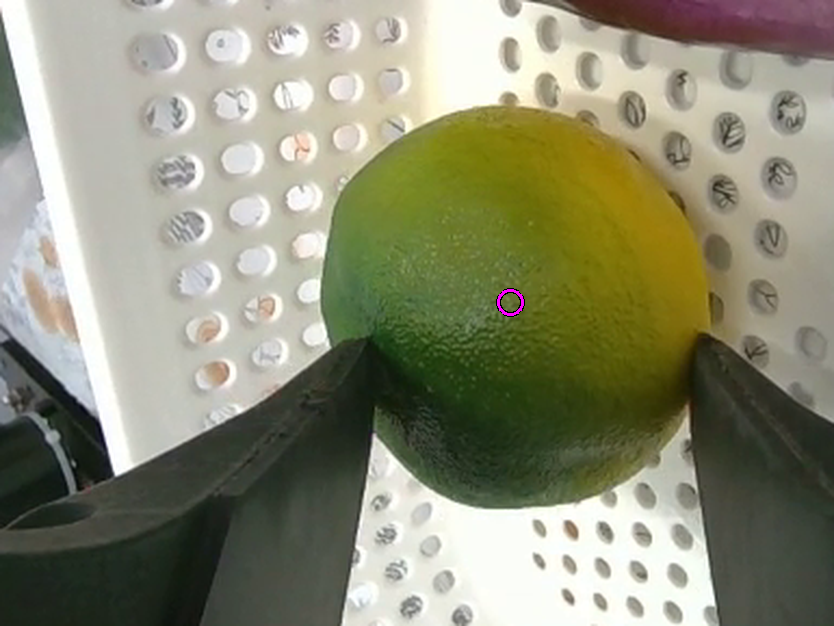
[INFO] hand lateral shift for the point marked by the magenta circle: left by 0.3cm
